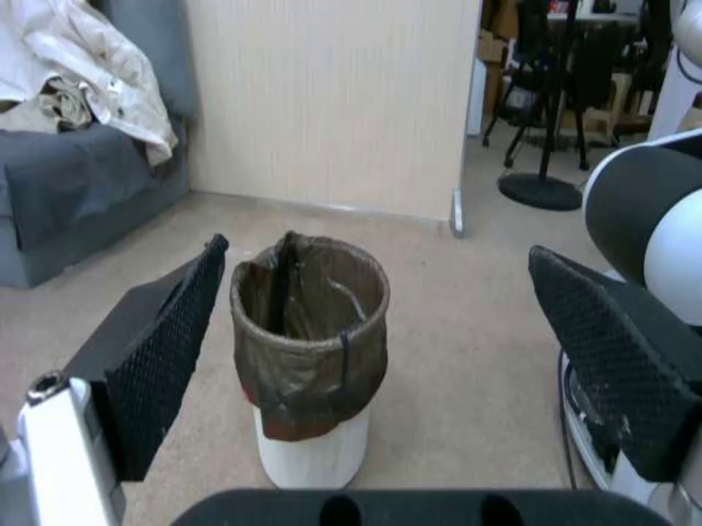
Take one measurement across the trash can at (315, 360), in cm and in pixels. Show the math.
Actual span: about 23.5 cm
Edges: (235, 360), (387, 360)
Span in pixels = 387 - 235 = 152 px
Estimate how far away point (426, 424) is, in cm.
70.0
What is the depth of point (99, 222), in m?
1.14
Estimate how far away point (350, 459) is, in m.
0.57
